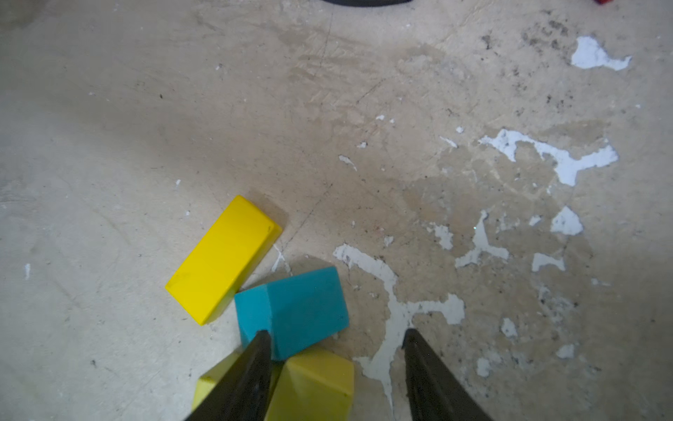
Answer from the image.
Scanning the photo from the right edge inward, does the yellow block at pixel <211, 275> show up later than the lime-yellow block at pixel <314, 388>?
(A) no
(B) yes
Answer: (B) yes
In image pixels, stepping by dx = x of the lime-yellow block at pixel <314, 388> minus x of the yellow block at pixel <211, 275> moves you which way, right or left?
(A) right
(B) left
Answer: (A) right
